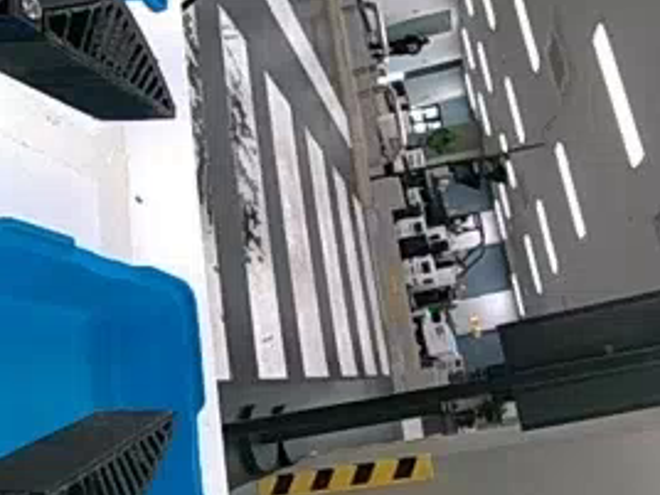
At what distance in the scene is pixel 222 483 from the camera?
647 mm

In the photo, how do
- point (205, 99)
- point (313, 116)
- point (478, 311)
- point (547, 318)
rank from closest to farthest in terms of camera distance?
point (547, 318) < point (205, 99) < point (313, 116) < point (478, 311)

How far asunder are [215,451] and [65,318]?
0.272 meters

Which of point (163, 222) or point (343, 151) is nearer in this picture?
point (163, 222)

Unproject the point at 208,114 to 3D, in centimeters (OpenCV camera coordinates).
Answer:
(-62.0, -68.3, 281.3)

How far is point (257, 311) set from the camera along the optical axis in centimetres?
289.0

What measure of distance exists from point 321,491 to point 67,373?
2.152 m

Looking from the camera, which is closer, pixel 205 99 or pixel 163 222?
pixel 163 222

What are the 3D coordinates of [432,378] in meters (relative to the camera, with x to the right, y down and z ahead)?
(1.474, 1.877, 7.550)

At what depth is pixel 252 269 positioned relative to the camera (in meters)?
2.962

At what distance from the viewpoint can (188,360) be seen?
0.503m

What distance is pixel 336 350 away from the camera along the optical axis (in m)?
4.304

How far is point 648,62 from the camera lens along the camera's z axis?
12.163 ft

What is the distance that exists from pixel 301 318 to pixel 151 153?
3.018 meters

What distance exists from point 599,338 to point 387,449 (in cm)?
136.2

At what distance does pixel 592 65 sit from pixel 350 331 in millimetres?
3365

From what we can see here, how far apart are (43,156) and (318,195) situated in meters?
4.346

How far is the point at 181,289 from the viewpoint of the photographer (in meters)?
0.516

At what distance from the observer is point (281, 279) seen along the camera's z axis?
337.7 centimetres

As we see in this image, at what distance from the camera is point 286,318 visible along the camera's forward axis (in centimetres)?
332.7

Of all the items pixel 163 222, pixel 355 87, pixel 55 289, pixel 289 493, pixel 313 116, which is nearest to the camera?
pixel 55 289

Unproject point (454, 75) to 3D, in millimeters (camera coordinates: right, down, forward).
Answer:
(1864, -2572, 7915)

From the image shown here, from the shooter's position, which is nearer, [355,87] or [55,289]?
[55,289]
